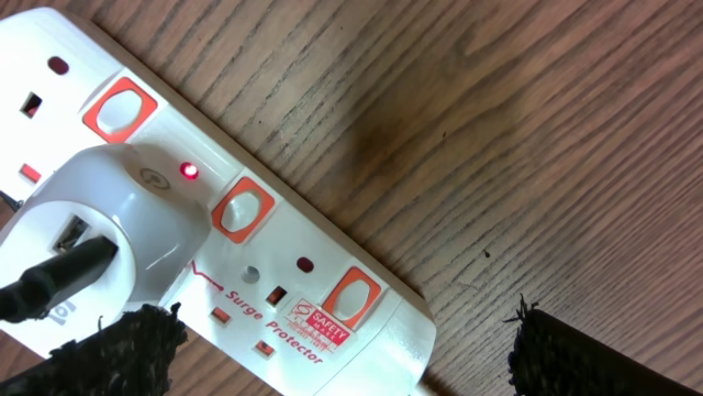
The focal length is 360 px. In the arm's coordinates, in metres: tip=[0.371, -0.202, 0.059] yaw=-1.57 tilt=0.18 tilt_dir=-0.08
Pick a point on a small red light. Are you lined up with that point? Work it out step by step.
Small red light: at (189, 169)
Where the gripper would land: (346, 255)
Offset right in the image ≈ -0.057 m
Offset up in the image ≈ 0.035 m
Image right, in the arm's axes = (cos(yaw), sin(yaw)) = (cos(-1.57), sin(-1.57)) = (0.001, -1.000)
Image up, in the arm's axes = (-sin(yaw), cos(yaw)) = (1.000, 0.001)
Move = offset right * image right + offset up * image up = -0.057 * (0.001, -1.000) + 0.035 * (1.000, 0.001) = (0.035, 0.057) m
Goal = tip + move = (0.371, -0.202) + (0.035, 0.057) = (0.406, -0.145) m
Length of the move = sqrt(0.035^2 + 0.057^2) = 0.067 m
Lined up (within 0.02 m)? 0.067 >= 0.02, so no
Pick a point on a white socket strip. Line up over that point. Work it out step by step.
White socket strip: at (289, 297)
Where the gripper would land: (346, 255)
Offset right in the image ≈ -0.023 m
Offset up in the image ≈ -0.015 m
Image right, in the arm's axes = (cos(yaw), sin(yaw)) = (cos(-1.57), sin(-1.57)) = (0.001, -1.000)
Image up, in the arm's axes = (-sin(yaw), cos(yaw)) = (1.000, 0.001)
Move = offset right * image right + offset up * image up = -0.023 * (0.001, -1.000) + (-0.015) * (1.000, 0.001) = (-0.015, 0.023) m
Goal = tip + move = (0.371, -0.202) + (-0.015, 0.023) = (0.356, -0.179) m
Length of the move = sqrt((-0.015)^2 + 0.023^2) = 0.027 m
Lined up to begin with (within 0.02 m)? 0.027 >= 0.02, so no
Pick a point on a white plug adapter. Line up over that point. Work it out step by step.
White plug adapter: at (105, 197)
Where the gripper would land: (346, 255)
Offset right in the image ≈ -0.067 m
Offset up in the image ≈ 0.033 m
Image right, in the arm's axes = (cos(yaw), sin(yaw)) = (cos(-1.57), sin(-1.57)) = (0.001, -1.000)
Image up, in the arm's axes = (-sin(yaw), cos(yaw)) = (1.000, 0.001)
Move = offset right * image right + offset up * image up = -0.067 * (0.001, -1.000) + 0.033 * (1.000, 0.001) = (0.033, 0.067) m
Goal = tip + move = (0.371, -0.202) + (0.033, 0.067) = (0.404, -0.135) m
Length of the move = sqrt(0.033^2 + 0.067^2) = 0.075 m
Lined up to begin with (within 0.02 m)? 0.075 >= 0.02, so no
